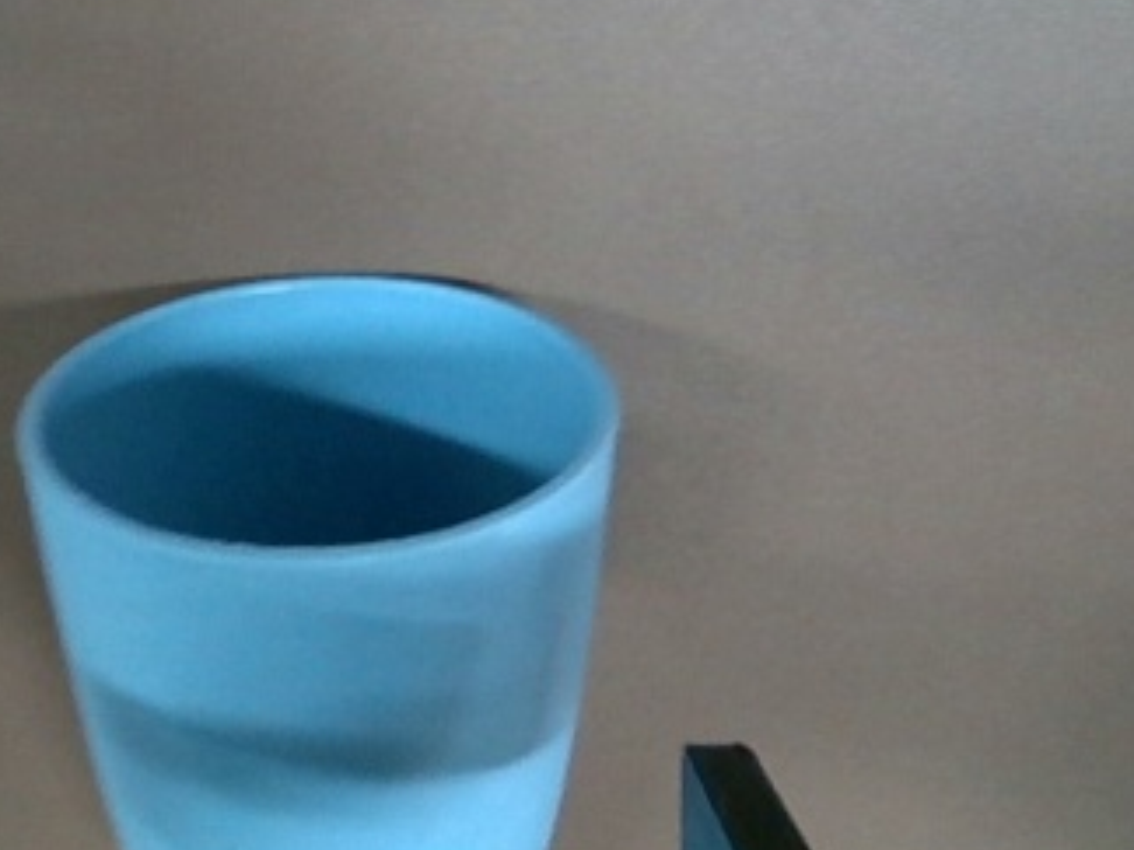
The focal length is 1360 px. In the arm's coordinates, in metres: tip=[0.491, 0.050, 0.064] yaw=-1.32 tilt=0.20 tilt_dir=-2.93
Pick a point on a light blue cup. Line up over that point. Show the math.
Light blue cup: at (316, 491)
Spot straight below the gripper: (290, 742)
Offset right in the image: about 0.001 m
Offset up in the image: about 0.005 m
Image right, in the arm's axes = (cos(yaw), sin(yaw)) = (cos(-1.32), sin(-1.32)) = (0.248, -0.969)
Image up, in the arm's axes = (-sin(yaw), cos(yaw)) = (0.969, 0.248)
Move = offset right * image right + offset up * image up = 0.001 * (0.248, -0.969) + 0.005 * (0.969, 0.248) = (0.005, 0.000) m
New position = tip + move = (0.491, 0.050) + (0.005, 0.000) = (0.496, 0.050) m
Length of the move = sqrt(0.005^2 + 0.000^2) = 0.005 m
Lined up before moving (within 0.02 m)? 0.005 < 0.02, so yes
